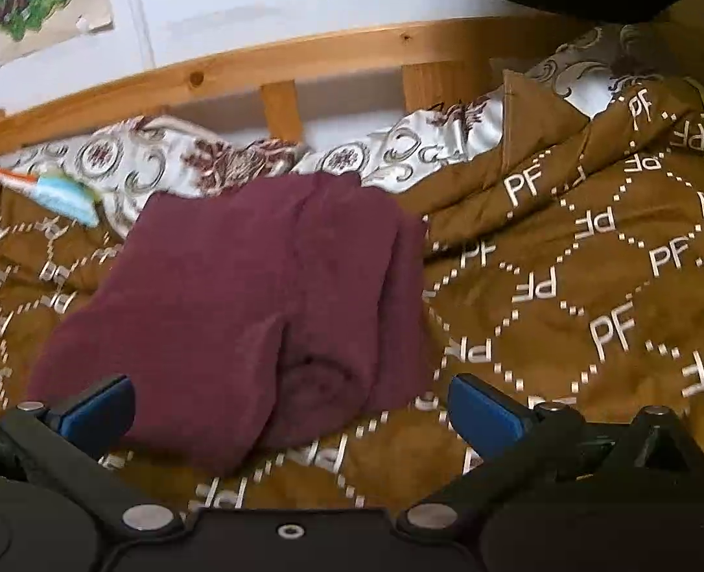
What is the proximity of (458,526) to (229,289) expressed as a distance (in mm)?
255

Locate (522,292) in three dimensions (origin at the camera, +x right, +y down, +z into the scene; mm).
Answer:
(125, 6, 336)

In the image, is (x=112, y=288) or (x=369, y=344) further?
(x=112, y=288)

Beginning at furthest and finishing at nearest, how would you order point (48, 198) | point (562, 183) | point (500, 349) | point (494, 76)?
point (494, 76) → point (48, 198) → point (562, 183) → point (500, 349)

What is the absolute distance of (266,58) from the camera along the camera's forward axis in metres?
0.578

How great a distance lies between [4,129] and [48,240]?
37.5 centimetres

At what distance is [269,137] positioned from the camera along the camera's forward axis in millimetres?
679

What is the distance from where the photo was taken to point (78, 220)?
0.478 m

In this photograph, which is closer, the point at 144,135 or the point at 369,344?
the point at 369,344

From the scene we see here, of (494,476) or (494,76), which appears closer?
(494,476)

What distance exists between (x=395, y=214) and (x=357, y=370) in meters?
0.104

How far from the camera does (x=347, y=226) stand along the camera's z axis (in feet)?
1.010

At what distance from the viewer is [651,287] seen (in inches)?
10.44

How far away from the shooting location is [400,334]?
0.988 ft

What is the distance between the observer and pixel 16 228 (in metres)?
0.434

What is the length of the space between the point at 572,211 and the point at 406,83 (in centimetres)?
33.6

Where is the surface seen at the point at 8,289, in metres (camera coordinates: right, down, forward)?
(-0.355, 0.008, 0.410)

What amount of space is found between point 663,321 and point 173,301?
304mm

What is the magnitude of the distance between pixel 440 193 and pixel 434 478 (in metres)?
0.226

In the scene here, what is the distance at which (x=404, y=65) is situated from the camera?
0.581 metres

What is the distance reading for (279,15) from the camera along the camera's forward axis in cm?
60.8

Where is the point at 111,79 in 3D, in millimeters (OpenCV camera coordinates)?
(-380, -331, 650)

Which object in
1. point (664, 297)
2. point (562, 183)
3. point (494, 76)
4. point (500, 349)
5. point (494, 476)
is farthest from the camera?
point (494, 76)
